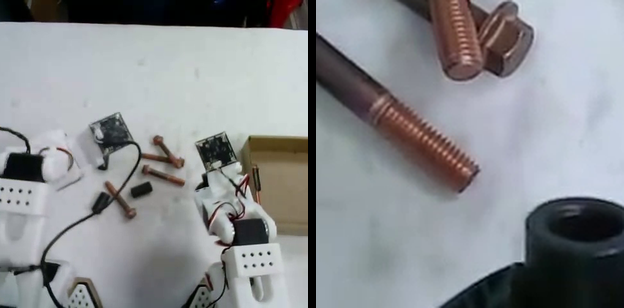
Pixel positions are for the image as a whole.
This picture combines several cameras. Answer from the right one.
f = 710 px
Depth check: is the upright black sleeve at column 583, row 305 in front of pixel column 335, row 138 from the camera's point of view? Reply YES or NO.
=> YES.
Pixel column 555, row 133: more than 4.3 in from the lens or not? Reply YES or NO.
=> YES.
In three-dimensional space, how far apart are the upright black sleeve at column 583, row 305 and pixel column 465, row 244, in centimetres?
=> 7.5 cm.
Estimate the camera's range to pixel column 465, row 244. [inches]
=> 7.3 in.
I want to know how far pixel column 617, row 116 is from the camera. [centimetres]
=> 19.3 cm.
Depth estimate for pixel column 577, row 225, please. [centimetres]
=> 12.6 cm.
